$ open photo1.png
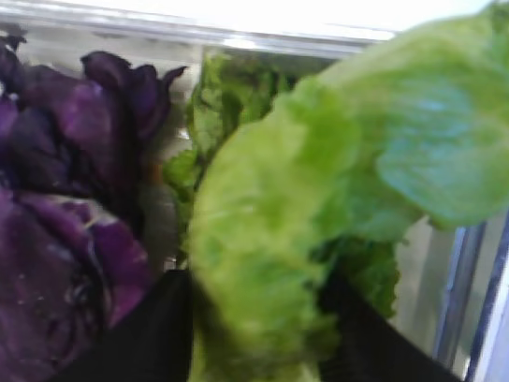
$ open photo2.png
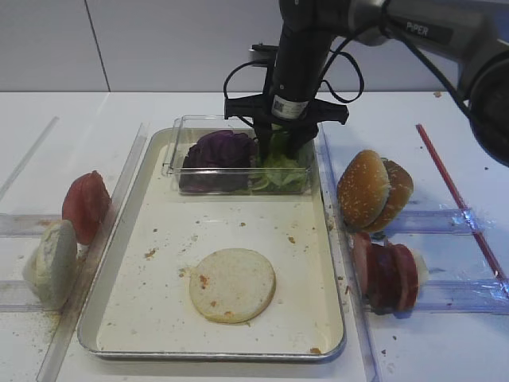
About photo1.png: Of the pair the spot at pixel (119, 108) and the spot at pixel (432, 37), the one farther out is the spot at pixel (119, 108).
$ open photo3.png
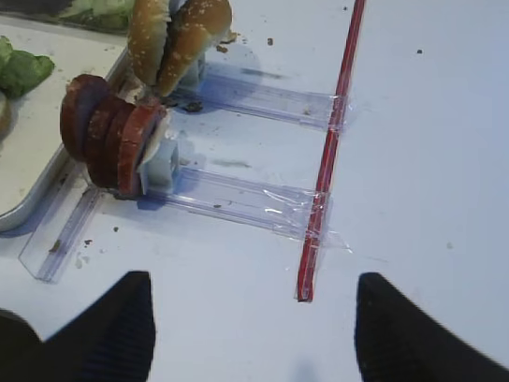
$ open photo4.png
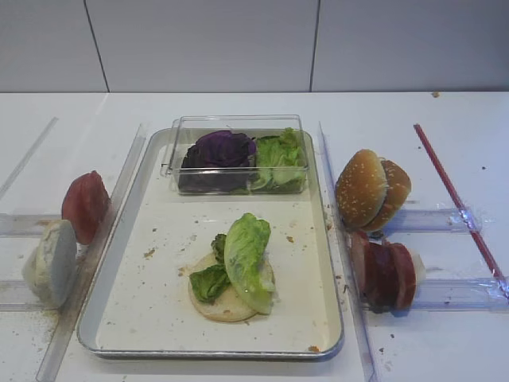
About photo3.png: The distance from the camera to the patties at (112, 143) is 0.300 m.
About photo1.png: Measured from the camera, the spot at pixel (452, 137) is 0.077 m away.
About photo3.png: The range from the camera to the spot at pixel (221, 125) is 0.389 m.
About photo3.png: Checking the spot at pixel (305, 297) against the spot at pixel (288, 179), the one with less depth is the spot at pixel (305, 297).
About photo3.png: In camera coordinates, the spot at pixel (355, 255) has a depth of 0.322 m.
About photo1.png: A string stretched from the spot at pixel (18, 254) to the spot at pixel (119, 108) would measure 0.044 m.
